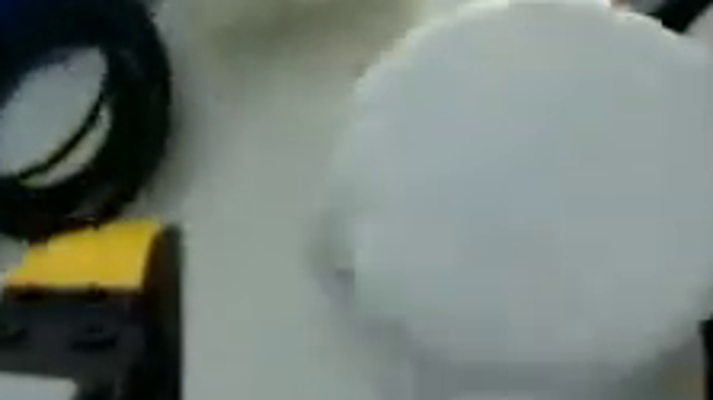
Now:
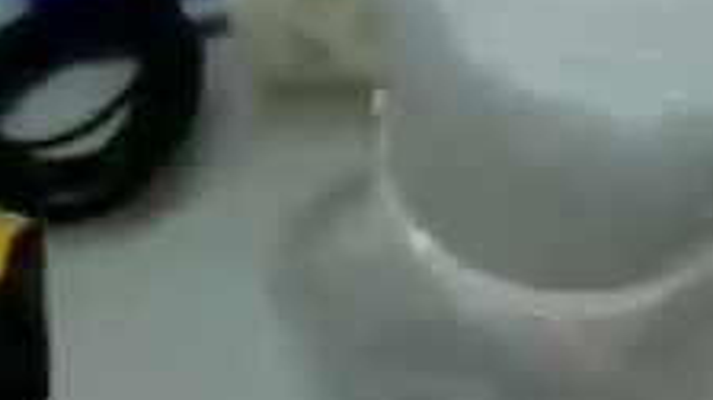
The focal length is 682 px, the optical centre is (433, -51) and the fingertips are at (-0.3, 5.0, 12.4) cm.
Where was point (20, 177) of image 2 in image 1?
[33, 207]
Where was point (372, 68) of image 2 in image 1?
out of view
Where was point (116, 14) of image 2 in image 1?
[56, 12]
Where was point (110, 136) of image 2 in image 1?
[102, 138]
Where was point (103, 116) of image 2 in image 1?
[89, 122]
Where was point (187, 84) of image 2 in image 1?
[155, 62]
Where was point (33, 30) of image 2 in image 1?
out of view
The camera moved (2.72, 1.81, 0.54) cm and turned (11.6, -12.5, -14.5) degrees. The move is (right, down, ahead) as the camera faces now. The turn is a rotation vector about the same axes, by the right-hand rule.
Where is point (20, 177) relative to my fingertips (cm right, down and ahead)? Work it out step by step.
Same point in image 1: (33, 207)
Lens distortion: large, but it has little effect on this depth
Without the rotation = (33, 207) rotated by (-11.6, 12.5, 14.5) degrees = (123, 247)
Disparity in x = 123 - 20 = 103 px
Pixels from centre = 123 - 433 = -310 px
Depth = (focal length * move right - pixels from centre * move ahead) / disparity = (682 * 2.72 - (-310) * 0.54) / 103 = (1855.04 - (-167.4)) / 103 = 2022.44 / 103 = 19.6 cm
Right of the camera ≈ -14.4 cm
Down from the camera ≈ 8.0 cm
Offset = (right, down, depth) - fingertips = (-14.4, 8.0, 19.6) - (-0.3, 5.0, 12.4) = (-14.1, 3.0, 7.2) cm
Between the fingers? no
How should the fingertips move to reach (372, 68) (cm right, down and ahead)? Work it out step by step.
Same point in image 1: out of view, so can't triangulate
Estimated depth ≈ 24.3 cm
Right of the camera = (x - centre x) * depth / focal length = (372 - 433) * 24.3 / 682 = -2.2 cm
Down from the camera = (y - centre y) * depth / focal length = (68 - (-51)) * 24.3 / 682 = 4.2 cm
Offset = (right, down, depth) - fingertips = (-2.2, 4.2, 24.3) - (-0.3, 5.0, 12.4) = (-1.9, -0.8, 11.9) cm
Between the fingers? no
